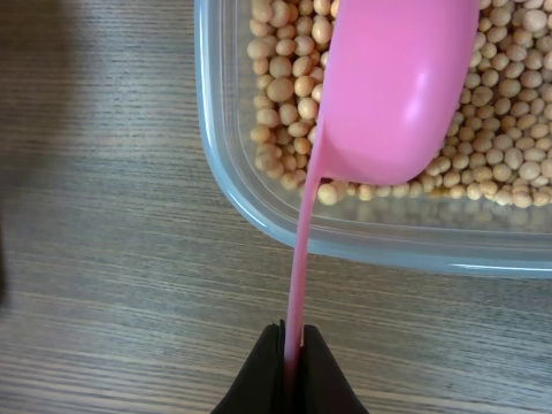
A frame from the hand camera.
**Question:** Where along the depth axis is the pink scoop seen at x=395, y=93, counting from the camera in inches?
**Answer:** 4.1 in

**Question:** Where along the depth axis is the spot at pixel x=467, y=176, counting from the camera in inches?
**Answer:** 5.5 in

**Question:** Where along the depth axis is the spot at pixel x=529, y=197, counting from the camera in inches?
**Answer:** 5.1 in

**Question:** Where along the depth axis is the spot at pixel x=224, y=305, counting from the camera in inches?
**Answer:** 8.0 in

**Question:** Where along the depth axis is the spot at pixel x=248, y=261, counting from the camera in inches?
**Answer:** 7.7 in

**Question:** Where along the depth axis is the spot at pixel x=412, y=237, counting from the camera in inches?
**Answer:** 4.3 in

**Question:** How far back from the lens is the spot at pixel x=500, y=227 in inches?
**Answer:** 4.5 in

